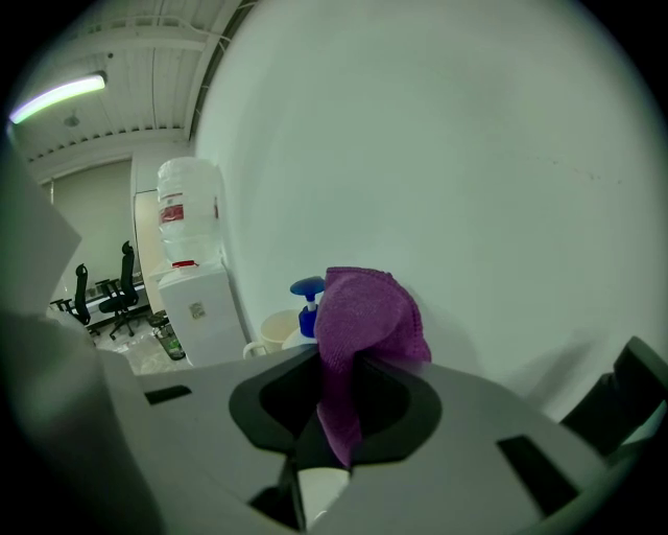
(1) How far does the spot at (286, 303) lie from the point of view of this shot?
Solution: 304 mm
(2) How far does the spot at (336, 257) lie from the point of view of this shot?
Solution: 187 mm
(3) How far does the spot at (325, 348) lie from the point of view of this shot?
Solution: 88 mm
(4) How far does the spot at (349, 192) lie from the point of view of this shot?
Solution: 154 mm
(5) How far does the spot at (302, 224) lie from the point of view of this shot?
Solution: 216 mm
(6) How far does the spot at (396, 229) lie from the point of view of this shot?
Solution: 133 mm
